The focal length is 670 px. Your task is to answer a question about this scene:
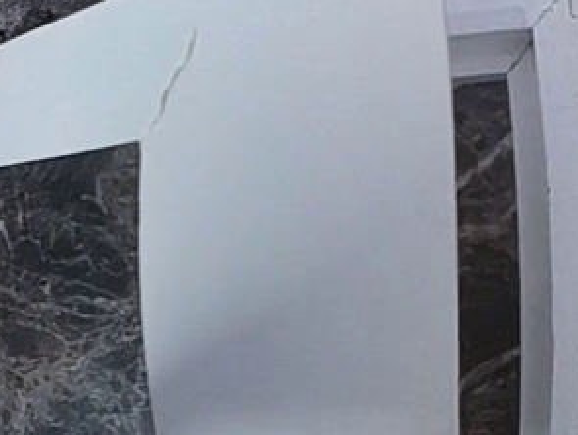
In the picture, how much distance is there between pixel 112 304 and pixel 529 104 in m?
0.109

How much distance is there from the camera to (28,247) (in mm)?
177

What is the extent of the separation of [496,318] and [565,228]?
0.023 metres

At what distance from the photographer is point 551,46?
11.7cm

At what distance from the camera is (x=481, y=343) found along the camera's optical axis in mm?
128

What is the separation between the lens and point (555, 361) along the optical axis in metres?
0.120

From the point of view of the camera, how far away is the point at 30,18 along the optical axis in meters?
0.176

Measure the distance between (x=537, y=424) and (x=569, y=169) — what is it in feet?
0.165

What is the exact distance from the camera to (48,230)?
173mm

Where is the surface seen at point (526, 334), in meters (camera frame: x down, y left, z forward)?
(0.023, -0.046, 0.125)

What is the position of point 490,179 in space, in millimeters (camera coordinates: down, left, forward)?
(-7, -39, 127)

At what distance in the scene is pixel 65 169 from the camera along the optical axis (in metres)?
0.170

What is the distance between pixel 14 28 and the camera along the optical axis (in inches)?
7.05

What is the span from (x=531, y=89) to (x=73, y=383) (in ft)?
0.441

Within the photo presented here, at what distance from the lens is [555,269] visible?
11.8 centimetres

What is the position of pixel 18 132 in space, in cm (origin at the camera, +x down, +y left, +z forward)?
(-2.4, 7.6, 17.7)
